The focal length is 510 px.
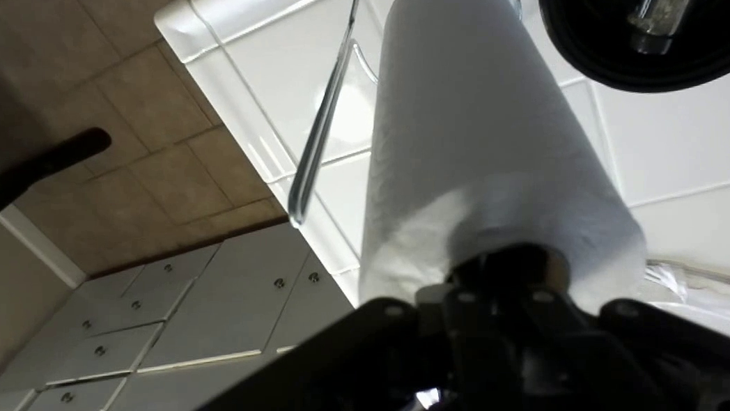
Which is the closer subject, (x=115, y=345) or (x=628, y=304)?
(x=628, y=304)

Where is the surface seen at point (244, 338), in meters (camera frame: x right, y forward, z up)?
(-0.331, 1.403, -0.365)

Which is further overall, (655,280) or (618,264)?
(655,280)

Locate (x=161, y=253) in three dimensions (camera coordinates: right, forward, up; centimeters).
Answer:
(-87.1, 221.5, -20.6)

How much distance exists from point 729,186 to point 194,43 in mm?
528

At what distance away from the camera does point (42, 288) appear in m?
2.305

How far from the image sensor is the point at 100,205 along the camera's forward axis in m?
2.137

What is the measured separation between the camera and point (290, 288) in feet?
4.900

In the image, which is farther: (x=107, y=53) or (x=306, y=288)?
(x=107, y=53)

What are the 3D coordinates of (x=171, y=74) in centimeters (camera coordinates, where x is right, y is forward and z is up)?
(-61.1, 165.7, 41.5)

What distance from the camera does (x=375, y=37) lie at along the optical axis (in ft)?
1.516

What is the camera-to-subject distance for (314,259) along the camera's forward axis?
1562mm

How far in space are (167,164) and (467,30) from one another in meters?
1.858

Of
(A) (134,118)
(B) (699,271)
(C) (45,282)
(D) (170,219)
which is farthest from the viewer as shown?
(C) (45,282)

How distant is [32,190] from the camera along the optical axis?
7.180 ft

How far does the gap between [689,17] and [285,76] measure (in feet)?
1.122

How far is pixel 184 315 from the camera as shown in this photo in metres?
1.669

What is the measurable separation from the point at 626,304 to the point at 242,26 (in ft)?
1.466

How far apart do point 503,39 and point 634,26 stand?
241mm

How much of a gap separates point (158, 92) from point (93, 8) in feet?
0.950

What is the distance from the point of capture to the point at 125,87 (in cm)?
173.4

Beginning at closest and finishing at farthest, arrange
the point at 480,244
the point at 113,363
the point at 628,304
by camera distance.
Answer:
the point at 628,304 < the point at 480,244 < the point at 113,363

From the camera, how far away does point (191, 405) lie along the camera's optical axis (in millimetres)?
1282
